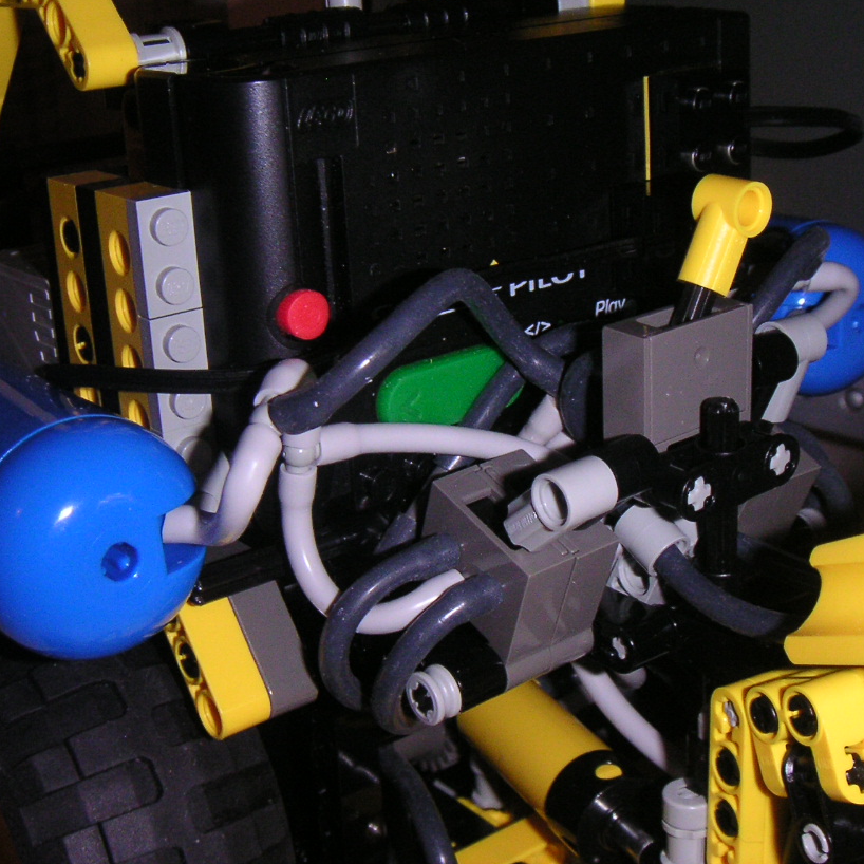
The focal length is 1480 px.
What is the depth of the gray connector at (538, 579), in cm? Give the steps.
Opposite edges: (479, 464), (585, 654)
True size ≈ 3.1 cm
Size in pixels = √((585 - 479)² + (654 - 464)²) = 218 px
Distance = focal length × true size / size in pixels = 1480 × 3.1 / 218 = 21.0 cm
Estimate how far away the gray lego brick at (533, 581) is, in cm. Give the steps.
Opposite edges: (478, 463), (584, 653)
True size ≈ 3.1 cm
Size in pixels = √((584 - 478)² + (653 - 463)²) = 218 px
Distance = focal length × true size / size in pixels = 1480 × 3.1 / 218 = 21.0 cm
